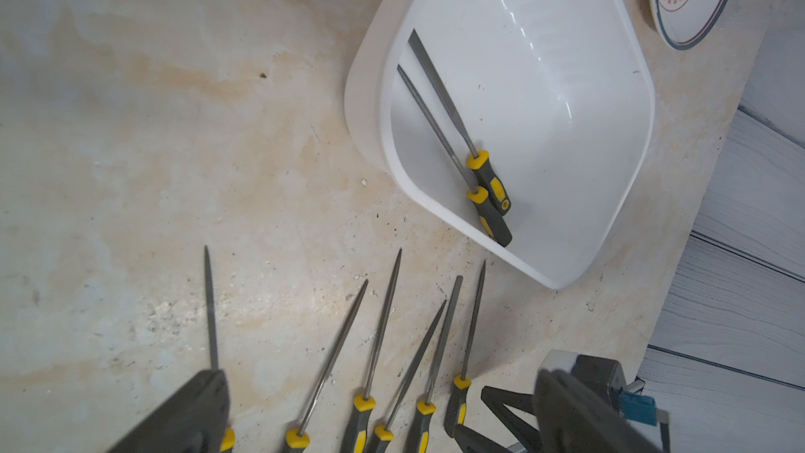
Prompt: Tell me whether the white storage box located at (x=527, y=84) is left or right of the end effector.
Response: I'd say right.

Prompt: Project the fingertip-to-white storage box located at (x=527, y=84) vector onto the approach axis: how long is it?
Response: 20.4 cm forward.

Prompt: Measure how far the white storage box located at (x=527, y=84) sits above or below the gripper's centerline in the wrist view.
Response: Move 3.8 cm up.

